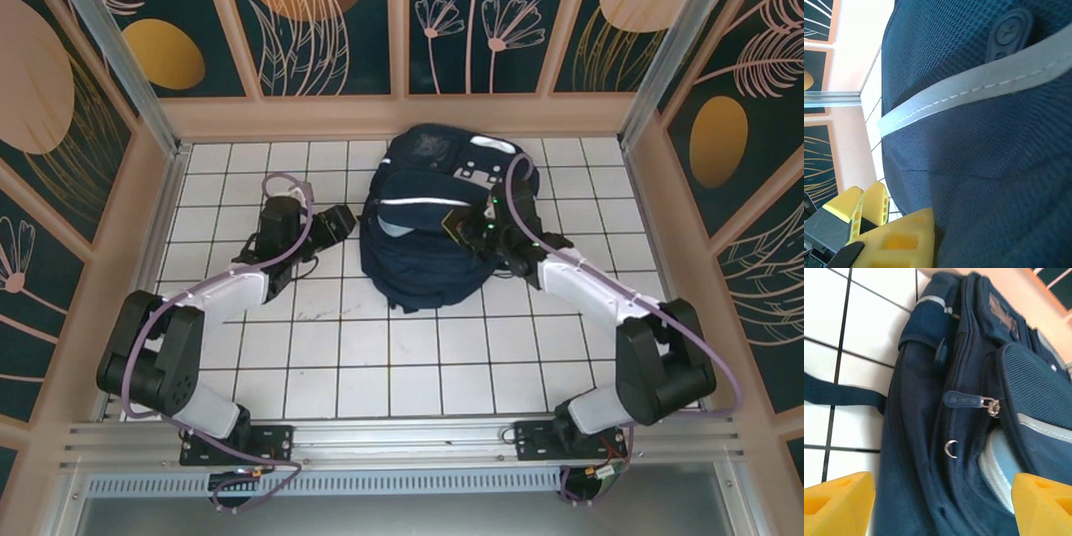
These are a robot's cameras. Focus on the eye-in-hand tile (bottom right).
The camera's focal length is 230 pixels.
end effector tip to the loose navy strap at pixel (x=811, y=385) distance (inches):
6
